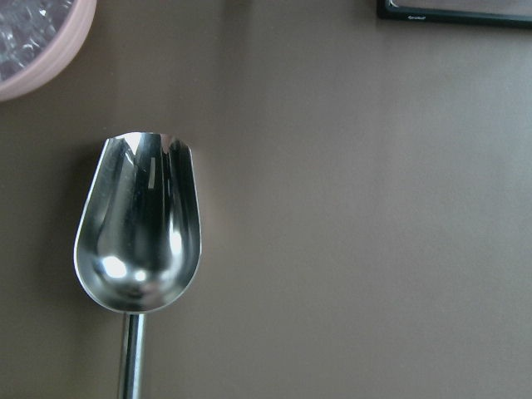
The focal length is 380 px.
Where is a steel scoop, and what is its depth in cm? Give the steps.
Location: (140, 228)
Opposite edges: (74, 249), (191, 279)
Size in pixels = √((191 - 74)² + (279 - 249)²) = 121 px
True size ≈ 9.3 cm
Depth = focal length · true size / size in pixels = 380 · 9.3 / 121 = 29.2 cm
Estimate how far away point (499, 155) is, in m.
0.371
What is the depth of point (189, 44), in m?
0.337
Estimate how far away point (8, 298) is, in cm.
33.1
